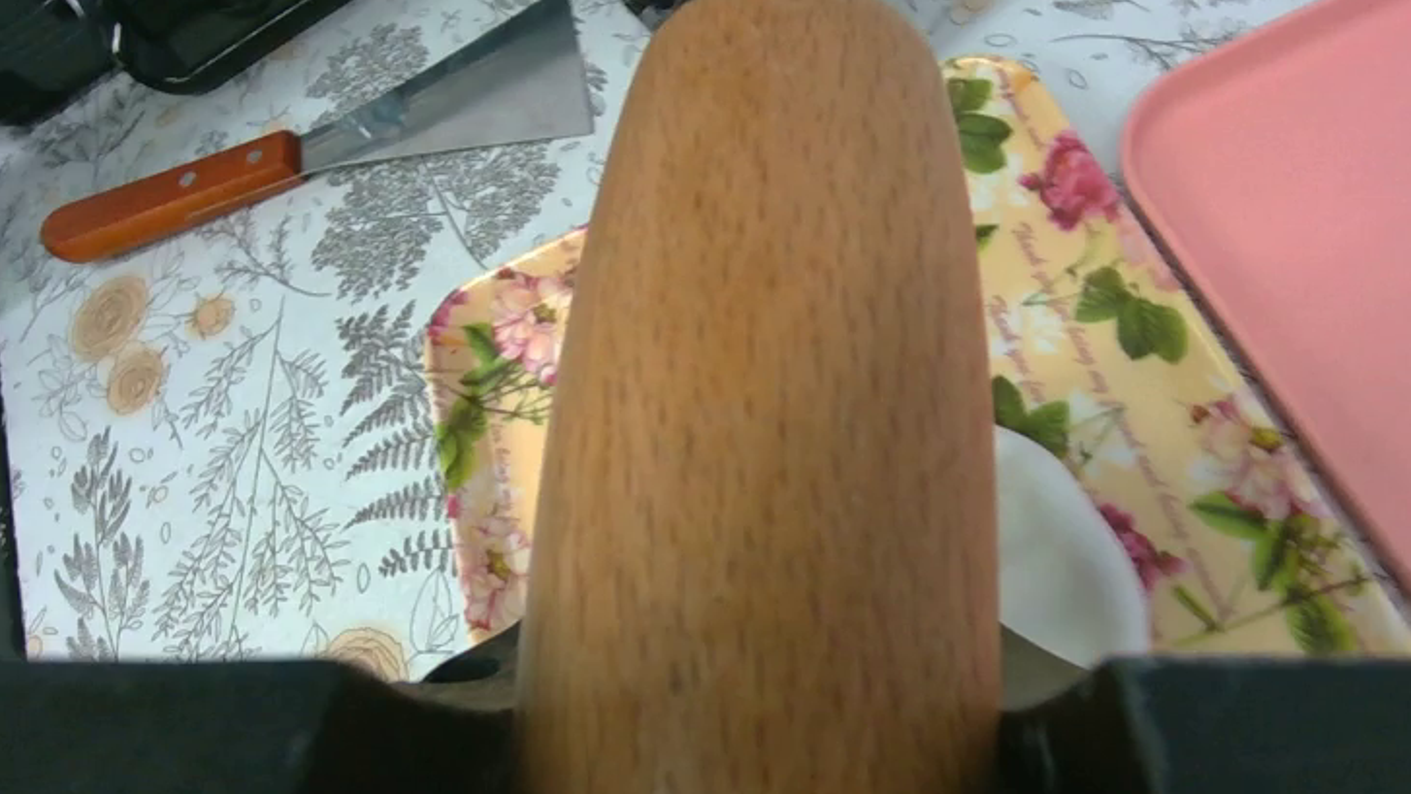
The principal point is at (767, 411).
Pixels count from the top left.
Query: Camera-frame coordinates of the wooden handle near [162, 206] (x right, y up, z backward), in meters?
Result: (-0.248, 0.084, -0.341)
